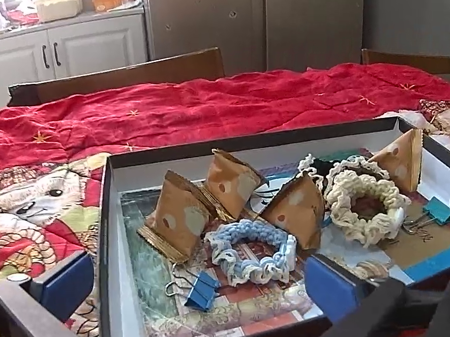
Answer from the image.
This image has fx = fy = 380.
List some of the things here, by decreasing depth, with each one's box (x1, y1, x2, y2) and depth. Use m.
1. white cabinet: [47, 15, 147, 78], 1.677 m
2. wooden chair: [8, 48, 224, 107], 0.781 m
3. brown snack packet: [369, 129, 423, 194], 0.310 m
4. brown snack packet: [203, 149, 266, 221], 0.305 m
5. cream scrunchie: [325, 170, 411, 247], 0.274 m
6. brown snack packet: [138, 170, 213, 263], 0.267 m
7. brown snack packet: [261, 172, 325, 250], 0.259 m
8. blue scrunchie: [204, 219, 297, 286], 0.240 m
9. blue binder clip: [165, 271, 219, 312], 0.228 m
10. blue binder clip: [28, 251, 94, 322], 0.112 m

